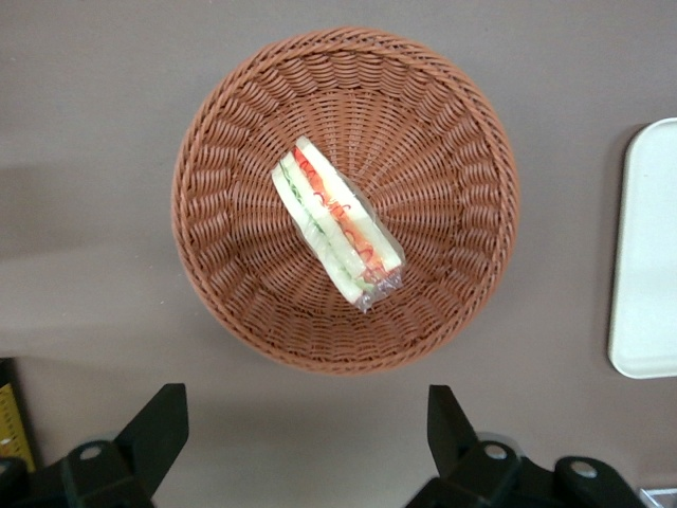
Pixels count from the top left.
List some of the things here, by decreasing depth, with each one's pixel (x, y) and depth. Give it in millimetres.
white plastic tray: [643, 321], 430 mm
brown wicker basket: [432, 155], 375 mm
wrapped sandwich: [360, 256], 288 mm

